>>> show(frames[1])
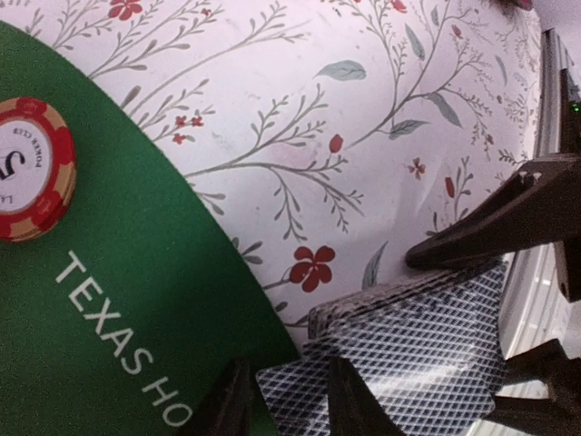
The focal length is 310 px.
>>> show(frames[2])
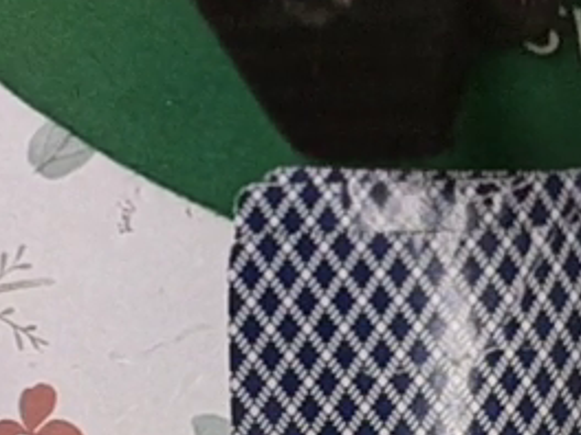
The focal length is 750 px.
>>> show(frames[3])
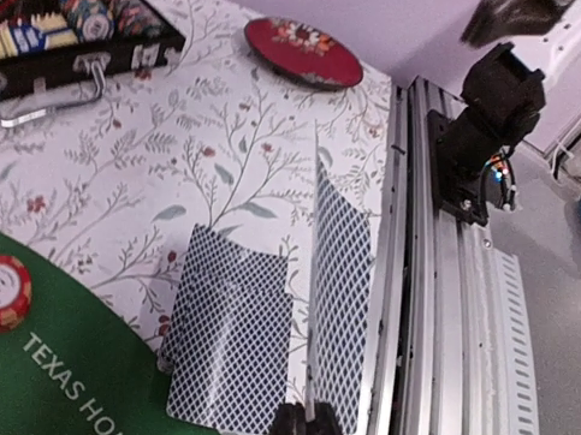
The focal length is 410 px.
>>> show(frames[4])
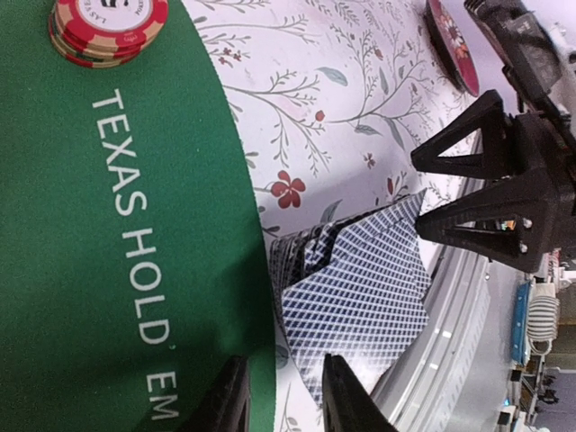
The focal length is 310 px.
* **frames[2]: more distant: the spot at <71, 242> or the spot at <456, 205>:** The spot at <71, 242>
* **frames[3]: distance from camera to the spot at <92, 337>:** 200 millimetres
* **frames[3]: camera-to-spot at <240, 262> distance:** 246 millimetres
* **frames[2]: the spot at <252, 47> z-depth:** 65 millimetres
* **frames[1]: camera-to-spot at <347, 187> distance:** 118 millimetres
